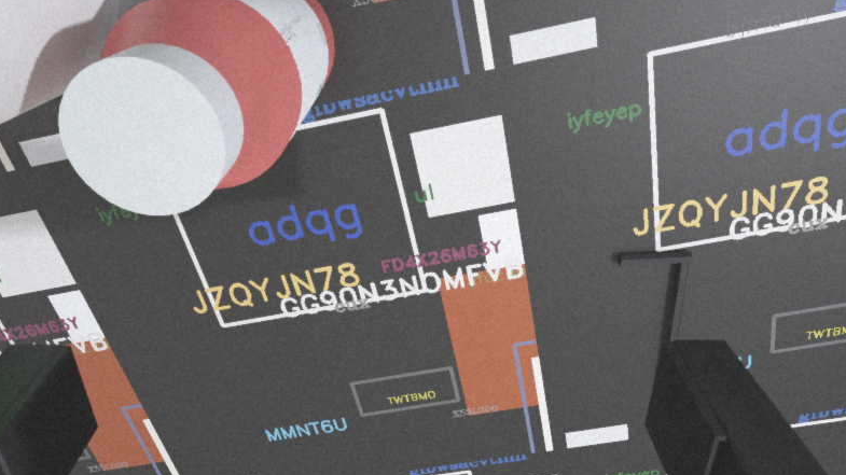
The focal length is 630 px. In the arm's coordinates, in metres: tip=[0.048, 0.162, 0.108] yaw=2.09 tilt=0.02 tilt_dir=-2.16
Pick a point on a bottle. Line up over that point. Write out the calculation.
Bottle: at (195, 94)
Spot straight below the gripper: (396, 157)
Gap right in the picture ~ -0.030 m
Gap up in the picture ~ 0.047 m
Picture right, in the arm's axes = (cos(yaw), sin(yaw)) = (cos(2.09), sin(2.09)) = (-0.496, 0.868)
Picture up, in the arm's axes = (-sin(yaw), cos(yaw)) = (-0.868, -0.496)
Move = gap right * picture right + gap up * picture up = -0.030 * (-0.496, 0.868) + 0.047 * (-0.868, -0.496) = (-0.026, -0.049) m
Goal = tip + move = (0.048, 0.162) + (-0.026, -0.049) = (0.022, 0.113) m
Distance to move = sqrt((-0.026)**2 + (-0.049)**2) = 0.055 m
Lined up to begin with (within 0.02 m)? 0.055 >= 0.02, so no
